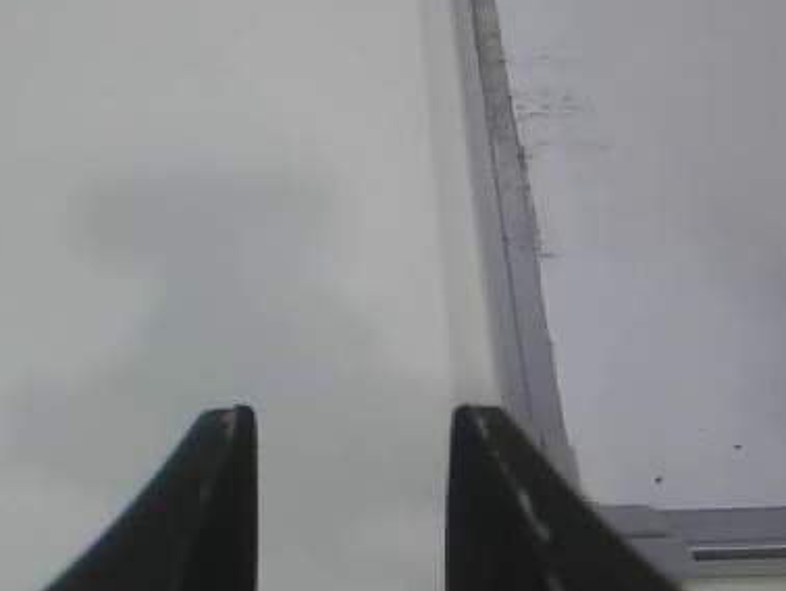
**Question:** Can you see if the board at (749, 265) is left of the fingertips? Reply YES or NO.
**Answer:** NO

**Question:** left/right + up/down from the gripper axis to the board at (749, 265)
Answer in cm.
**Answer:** 14 centimeters right, 7 centimeters down

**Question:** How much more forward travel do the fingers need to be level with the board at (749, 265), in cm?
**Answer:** 22 centimeters

